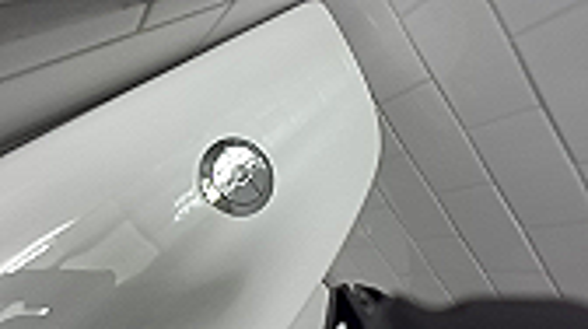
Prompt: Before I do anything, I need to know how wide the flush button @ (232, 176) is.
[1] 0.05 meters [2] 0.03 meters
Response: 1

